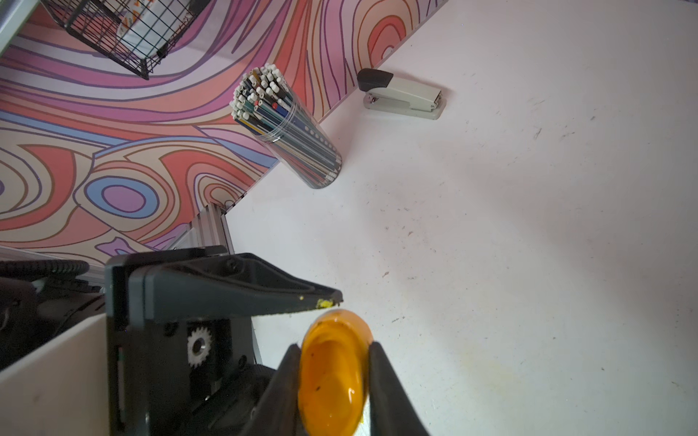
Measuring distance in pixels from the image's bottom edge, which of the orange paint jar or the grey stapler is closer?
The orange paint jar.
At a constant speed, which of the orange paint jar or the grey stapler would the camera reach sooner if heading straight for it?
The orange paint jar.
